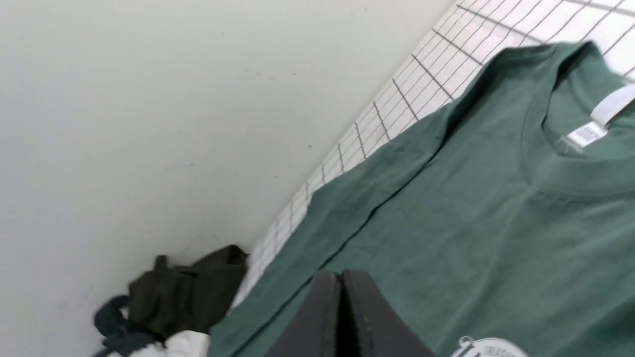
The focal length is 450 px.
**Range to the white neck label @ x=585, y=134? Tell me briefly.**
Looking through the camera, the white neck label @ x=585, y=134 is about 31.6 cm away.

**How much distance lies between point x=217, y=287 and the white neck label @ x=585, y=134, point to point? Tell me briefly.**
The actual distance between point x=217, y=287 and the white neck label @ x=585, y=134 is close to 67.7 cm.

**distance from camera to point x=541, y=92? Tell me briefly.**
Seen from the camera, point x=541, y=92 lies at a depth of 38.0 cm.

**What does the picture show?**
A dark green garment with white labels at its neckline lies on a white surface with a dark grid pattern, with some dark and white items at the lower left.

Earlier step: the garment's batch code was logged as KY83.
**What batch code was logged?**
The logged batch code was KY83.

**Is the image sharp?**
No, it looks somewhat soft and slightly blurry.

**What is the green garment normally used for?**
Wearing as clothing

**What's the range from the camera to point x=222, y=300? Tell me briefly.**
Point x=222, y=300 has a depth from the camera of 82.5 cm.

